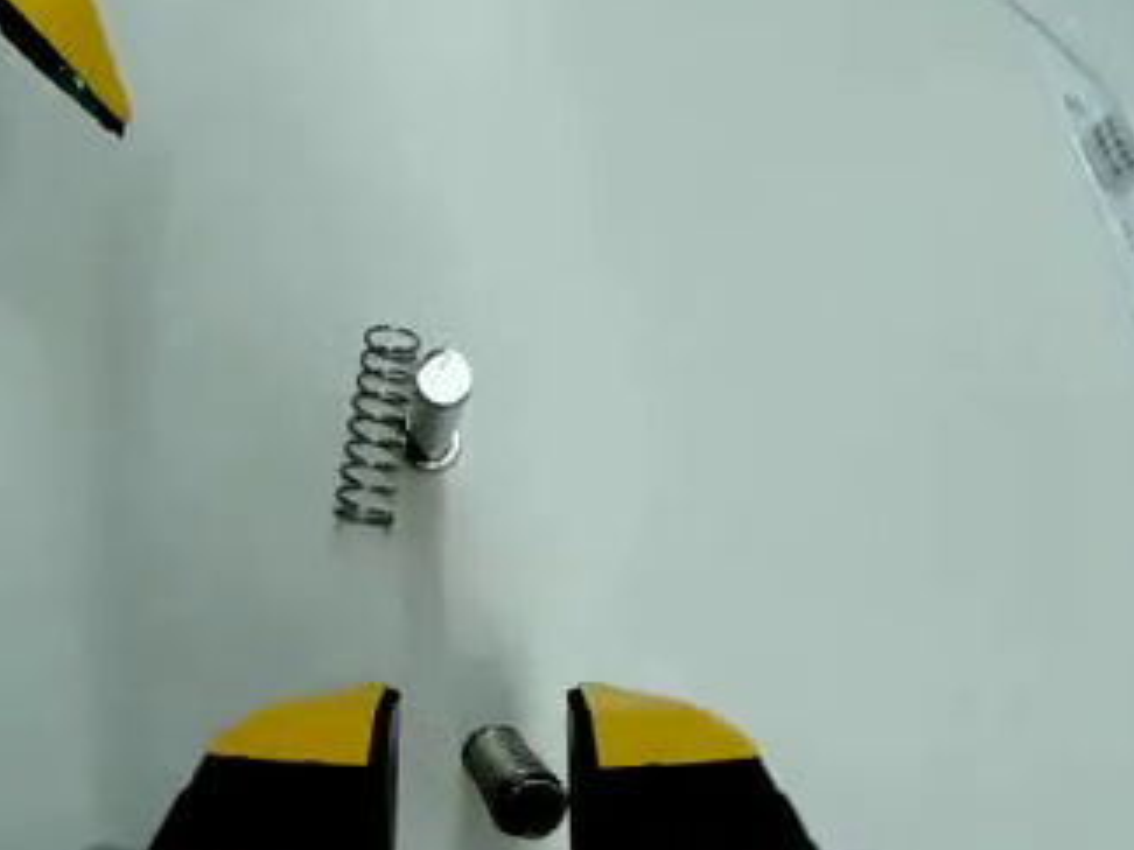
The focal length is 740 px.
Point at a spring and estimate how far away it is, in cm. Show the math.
Position in the image: (376, 442)
Edges: (361, 521), (393, 328)
Size in the image = sqrt((393 - 361)^2 + (521 - 328)^2) = 196 px
Actual size: about 5.5 cm
Depth = focal length * actual size / size in the image = 740 * 5.5 / 196 = 20.8 cm
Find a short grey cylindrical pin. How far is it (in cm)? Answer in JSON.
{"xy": [446, 372], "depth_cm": 14.6}
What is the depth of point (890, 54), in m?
0.29
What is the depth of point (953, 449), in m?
0.22
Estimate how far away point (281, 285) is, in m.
0.21
